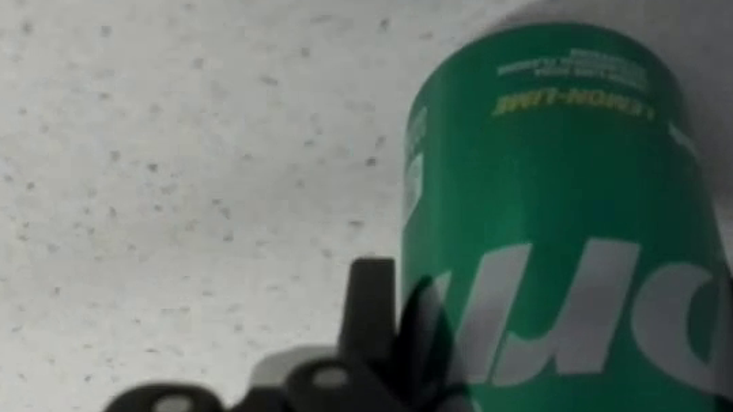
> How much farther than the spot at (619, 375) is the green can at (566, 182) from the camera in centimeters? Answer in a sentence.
Behind the spot at (619, 375), at a greater camera distance, sits the green can at (566, 182), by 2.4 cm.
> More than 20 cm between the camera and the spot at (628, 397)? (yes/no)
no
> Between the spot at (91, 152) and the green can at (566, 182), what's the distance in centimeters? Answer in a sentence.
The distance separating the spot at (91, 152) and the green can at (566, 182) is roughly 11.1 cm.
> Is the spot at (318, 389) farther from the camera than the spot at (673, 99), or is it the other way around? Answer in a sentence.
From the camera's viewpoint, the farther of the spot at (318, 389) and the spot at (673, 99) is the spot at (673, 99).
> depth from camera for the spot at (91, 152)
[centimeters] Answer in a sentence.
Looking through the camera, the spot at (91, 152) is about 21.9 cm away.
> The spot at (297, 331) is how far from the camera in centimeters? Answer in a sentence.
Relative to the camera, the spot at (297, 331) sits at a depth of 25.3 cm.
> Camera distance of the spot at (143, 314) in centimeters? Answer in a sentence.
The distance between the lens and the spot at (143, 314) is 25.5 cm.
